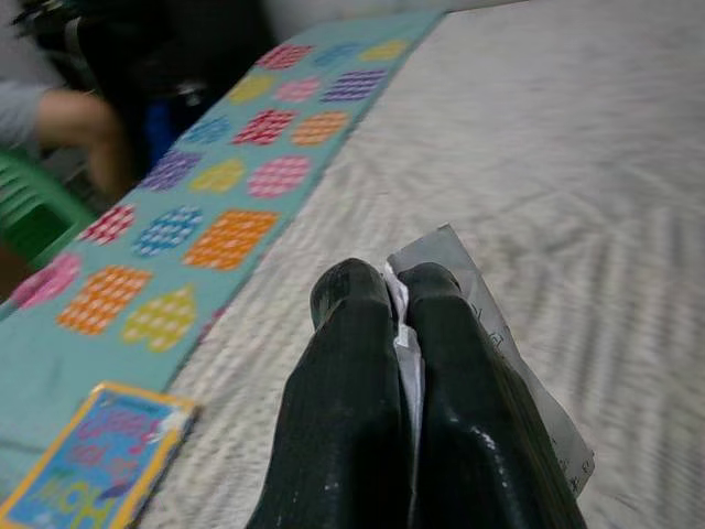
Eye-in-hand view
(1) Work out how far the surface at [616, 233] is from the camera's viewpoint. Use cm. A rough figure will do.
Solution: Maybe 53 centimetres.
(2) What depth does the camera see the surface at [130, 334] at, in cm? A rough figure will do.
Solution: 67 centimetres or so.
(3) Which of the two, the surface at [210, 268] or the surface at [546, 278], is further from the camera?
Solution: That's the surface at [210, 268].
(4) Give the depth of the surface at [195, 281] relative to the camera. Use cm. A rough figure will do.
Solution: I'd say 71 centimetres.
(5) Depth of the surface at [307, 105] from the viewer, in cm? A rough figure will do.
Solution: Looks like 102 centimetres.
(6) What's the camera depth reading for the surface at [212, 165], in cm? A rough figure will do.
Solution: Roughly 96 centimetres from the viewpoint.
